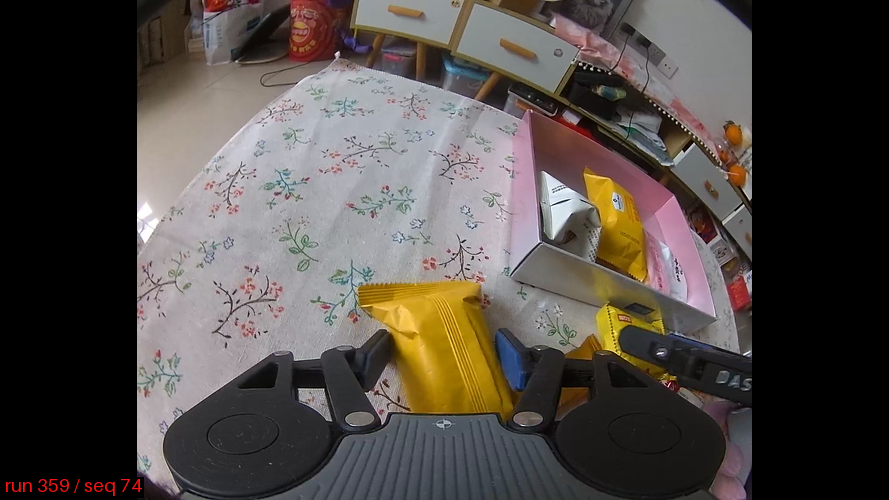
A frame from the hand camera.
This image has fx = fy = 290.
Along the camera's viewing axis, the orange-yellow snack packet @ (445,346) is 0.124 metres out.
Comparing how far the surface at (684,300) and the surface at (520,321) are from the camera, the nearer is the surface at (520,321).
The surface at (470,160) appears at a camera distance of 0.259 metres.
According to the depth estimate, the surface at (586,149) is 0.283 metres from the camera.
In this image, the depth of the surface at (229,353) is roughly 0.124 metres.
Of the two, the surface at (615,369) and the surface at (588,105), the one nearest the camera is the surface at (615,369).
